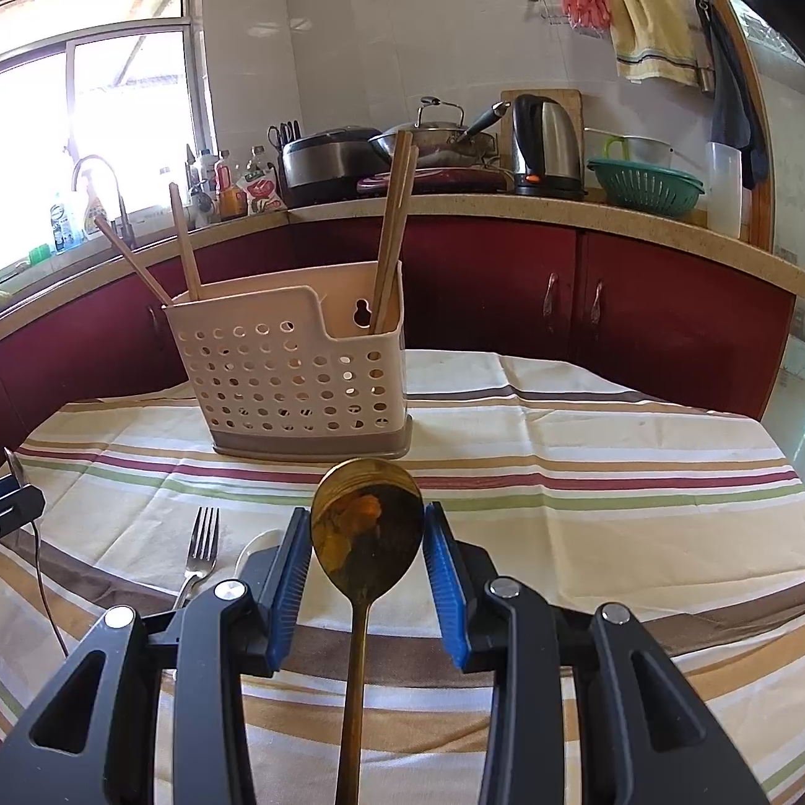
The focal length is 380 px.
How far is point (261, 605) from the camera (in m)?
0.073
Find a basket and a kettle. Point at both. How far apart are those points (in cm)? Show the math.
Basket: at (288, 373), depth ≈ 26.9 cm
Kettle: at (547, 146), depth ≈ 51.0 cm
Difference across the image ≈ 63.1 cm
Depth difference = 51.0 - 26.9 = 24.1 cm
Total distance = sqrt(difference across the image^2 + depth difference^2) = sqrt(63.1^2 + 24.1^2) = 67.5 cm
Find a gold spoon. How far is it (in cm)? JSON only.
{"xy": [368, 509], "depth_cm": 11.4}
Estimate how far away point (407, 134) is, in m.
0.214
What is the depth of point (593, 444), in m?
0.283
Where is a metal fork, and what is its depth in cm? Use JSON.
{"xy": [202, 552], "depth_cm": 23.6}
